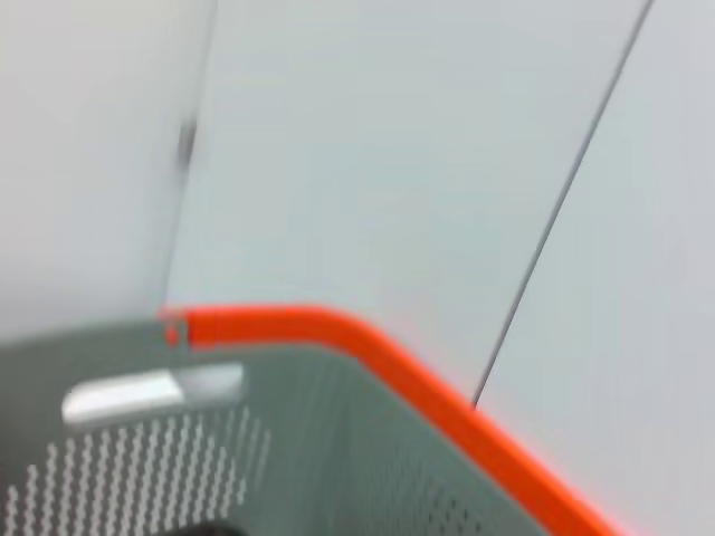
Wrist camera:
Point <188, 76> appears at a camera distance of 652mm.
Point <93, 209> appears at a camera distance of 697mm.
Between point <331, 153> and point <93, 209>, the distance is 325mm.
